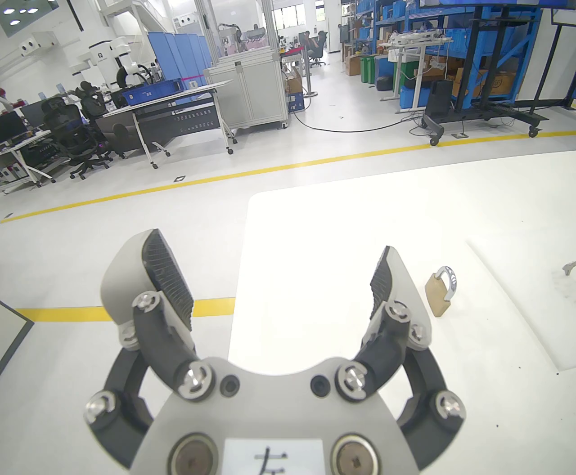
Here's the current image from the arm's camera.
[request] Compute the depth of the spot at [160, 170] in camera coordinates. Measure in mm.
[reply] 2715 mm
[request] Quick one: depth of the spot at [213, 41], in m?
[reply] 2.454 m
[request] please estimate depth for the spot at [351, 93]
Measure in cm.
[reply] 382.9 cm
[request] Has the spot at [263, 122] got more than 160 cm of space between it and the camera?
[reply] yes
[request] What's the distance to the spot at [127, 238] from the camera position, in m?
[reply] 1.783 m
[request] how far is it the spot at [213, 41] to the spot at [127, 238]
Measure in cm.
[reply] 250.4 cm
